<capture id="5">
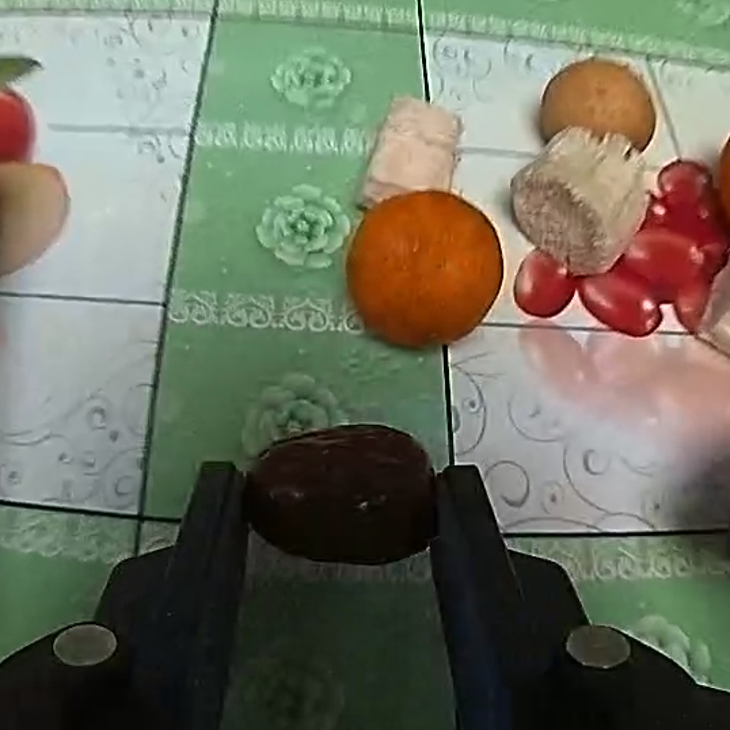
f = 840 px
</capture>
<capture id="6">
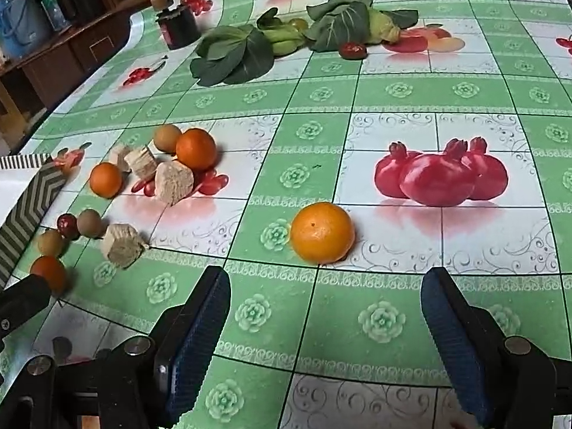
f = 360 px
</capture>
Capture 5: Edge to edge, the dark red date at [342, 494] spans 1.1 in.
